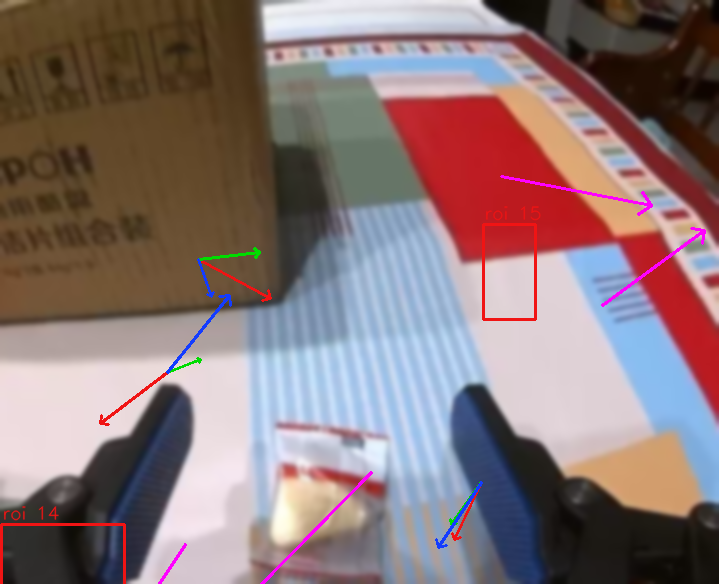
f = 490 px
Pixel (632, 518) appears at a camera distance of 0.074 m.
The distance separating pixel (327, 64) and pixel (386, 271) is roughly 0.268 m.
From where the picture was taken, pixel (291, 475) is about 0.165 m away.
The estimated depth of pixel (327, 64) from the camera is 0.419 m.
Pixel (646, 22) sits 1.704 m from the camera.
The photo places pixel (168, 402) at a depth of 0.104 m.
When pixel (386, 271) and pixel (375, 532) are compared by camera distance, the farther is pixel (386, 271).
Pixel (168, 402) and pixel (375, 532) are 0.093 m apart.
